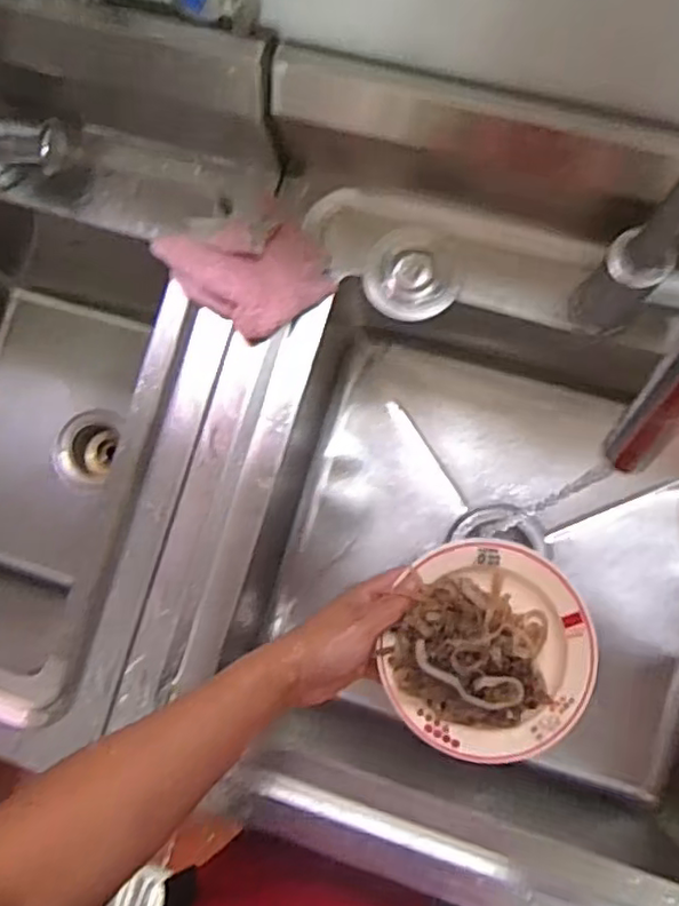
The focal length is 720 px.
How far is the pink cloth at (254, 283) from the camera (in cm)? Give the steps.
Edge pixels: (154, 256), (324, 256)
Real size: about 15.2 cm
Apparent size = 324 - 154 = 170 px
Depth = focal length * real size / apparent size = 720 * 15.2 / 170 = 64.4 cm
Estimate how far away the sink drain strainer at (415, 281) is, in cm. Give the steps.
Edge pixels: (361, 278), (458, 278)
Real size: about 8.7 cm
Apparent size = 458 - 361 = 97 px
Depth = focal length * real size / apparent size = 720 * 8.7 / 97 = 64.6 cm
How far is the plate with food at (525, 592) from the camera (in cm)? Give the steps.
Edge pixels: (487, 539), (487, 764)
Real size: about 15.7 cm
Apparent size = 764 - 539 = 225 px
Depth = focal length * real size / apparent size = 720 * 15.7 / 225 = 50.2 cm
